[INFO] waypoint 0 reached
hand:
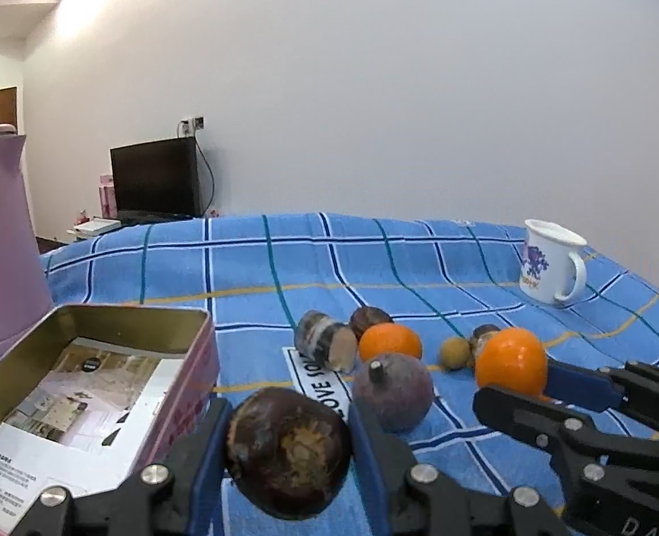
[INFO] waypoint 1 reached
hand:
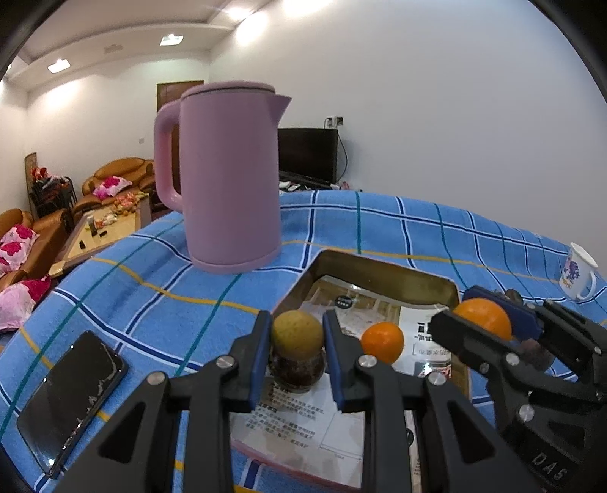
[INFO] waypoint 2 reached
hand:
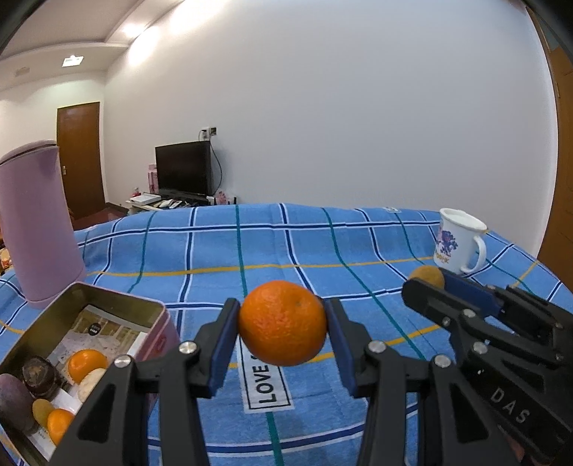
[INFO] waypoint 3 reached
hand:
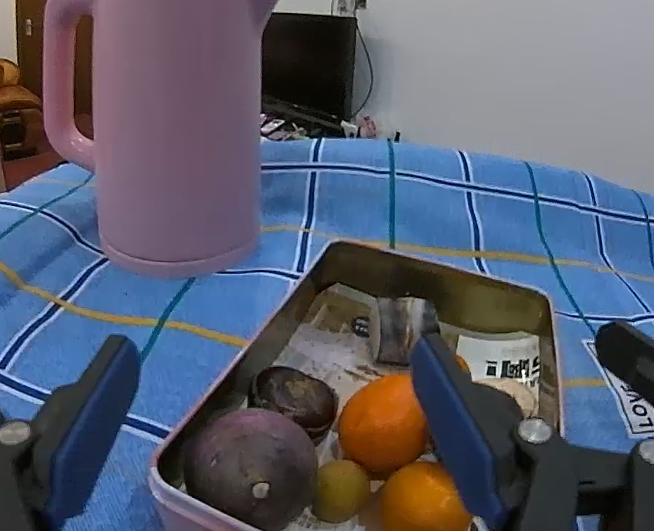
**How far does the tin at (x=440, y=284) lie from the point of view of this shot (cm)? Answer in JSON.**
{"result_cm": 28.3}

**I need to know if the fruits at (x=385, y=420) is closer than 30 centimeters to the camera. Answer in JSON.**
{"result": true}

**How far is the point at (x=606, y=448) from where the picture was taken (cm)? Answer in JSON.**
{"result_cm": 20.9}

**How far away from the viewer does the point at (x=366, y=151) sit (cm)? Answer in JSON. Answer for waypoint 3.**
{"result_cm": 44.2}

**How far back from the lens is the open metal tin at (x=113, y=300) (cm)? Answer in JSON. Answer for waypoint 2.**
{"result_cm": 17.9}

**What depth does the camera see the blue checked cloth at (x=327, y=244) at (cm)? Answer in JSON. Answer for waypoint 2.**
{"result_cm": 37.0}

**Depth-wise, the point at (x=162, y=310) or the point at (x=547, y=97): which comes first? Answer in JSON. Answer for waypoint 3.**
{"result": "point at (x=162, y=310)"}

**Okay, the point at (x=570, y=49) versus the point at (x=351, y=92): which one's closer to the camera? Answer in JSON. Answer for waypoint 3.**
{"result": "point at (x=570, y=49)"}

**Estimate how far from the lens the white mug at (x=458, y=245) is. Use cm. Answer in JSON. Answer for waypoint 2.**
{"result_cm": 30.3}

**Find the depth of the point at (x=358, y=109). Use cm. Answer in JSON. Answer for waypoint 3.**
{"result_cm": 186.8}

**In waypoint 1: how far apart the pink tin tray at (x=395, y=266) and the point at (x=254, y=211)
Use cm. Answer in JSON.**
{"result_cm": 16.7}

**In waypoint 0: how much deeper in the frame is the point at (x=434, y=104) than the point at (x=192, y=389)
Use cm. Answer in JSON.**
{"result_cm": 107.2}

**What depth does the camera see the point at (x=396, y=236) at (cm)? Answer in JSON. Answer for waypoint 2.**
{"result_cm": 39.3}

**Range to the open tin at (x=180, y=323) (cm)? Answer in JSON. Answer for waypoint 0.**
{"result_cm": 24.5}

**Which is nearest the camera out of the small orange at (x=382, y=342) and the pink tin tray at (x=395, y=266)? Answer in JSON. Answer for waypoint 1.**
{"result": "small orange"}

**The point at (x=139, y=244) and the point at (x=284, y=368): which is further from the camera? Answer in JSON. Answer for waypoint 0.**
{"result": "point at (x=139, y=244)"}

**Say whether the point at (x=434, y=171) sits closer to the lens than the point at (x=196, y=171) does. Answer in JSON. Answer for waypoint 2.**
{"result": true}

